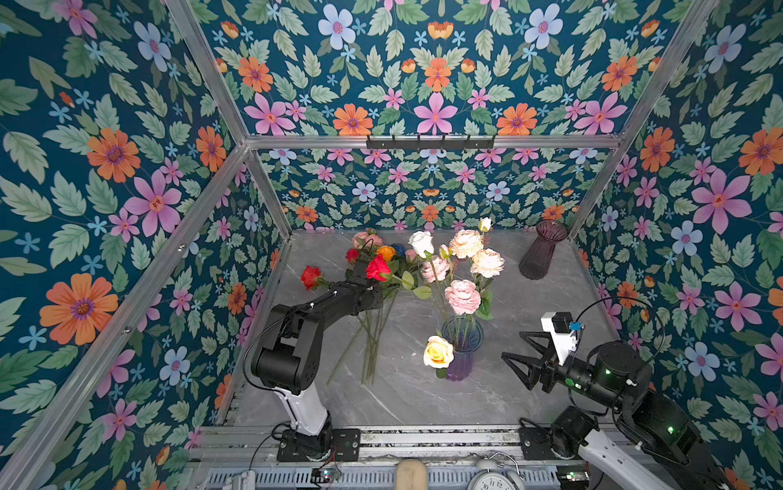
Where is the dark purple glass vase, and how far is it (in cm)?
(535, 264), 109.2 cm
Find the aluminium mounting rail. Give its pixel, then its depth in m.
(483, 443), 0.765 m
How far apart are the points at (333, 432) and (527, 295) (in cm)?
73.2
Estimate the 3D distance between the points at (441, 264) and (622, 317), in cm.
71.9
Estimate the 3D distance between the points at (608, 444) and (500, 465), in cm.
24.1
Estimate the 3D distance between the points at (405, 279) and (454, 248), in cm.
13.1
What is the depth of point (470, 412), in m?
0.806
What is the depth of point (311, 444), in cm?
64.7
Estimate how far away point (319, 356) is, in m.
0.528
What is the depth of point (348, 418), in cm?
79.8
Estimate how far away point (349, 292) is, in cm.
68.0
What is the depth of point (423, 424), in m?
0.795
